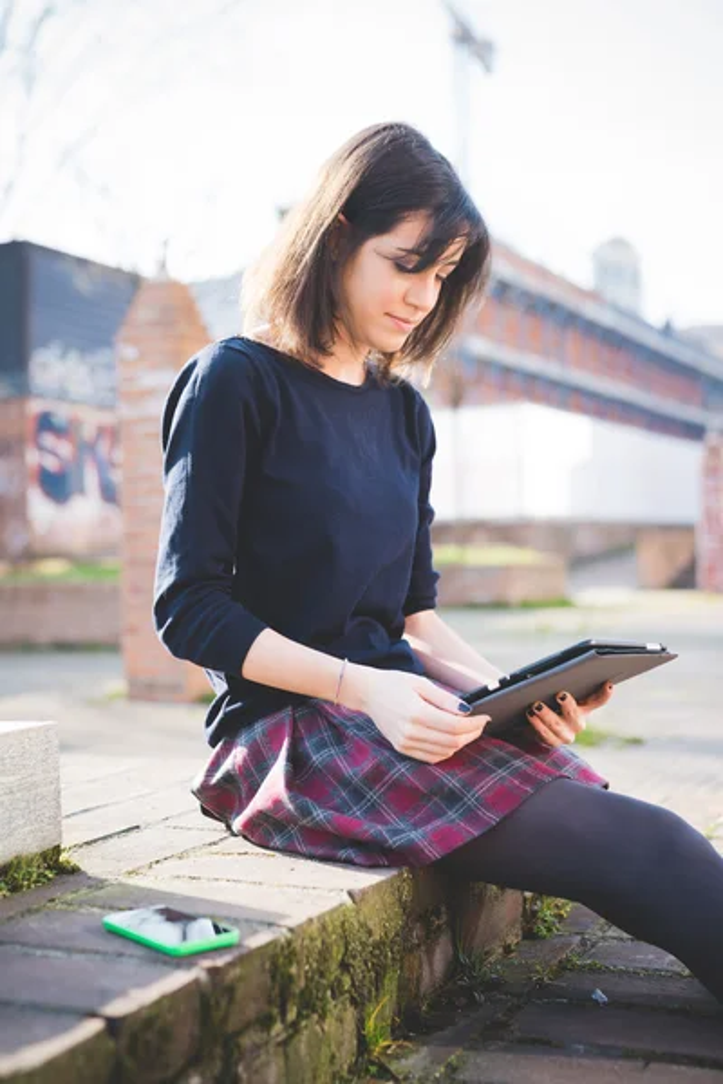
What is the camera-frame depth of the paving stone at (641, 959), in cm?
266.6
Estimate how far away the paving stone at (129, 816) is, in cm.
286.7
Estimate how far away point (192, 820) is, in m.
2.719
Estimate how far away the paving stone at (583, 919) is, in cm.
295.9
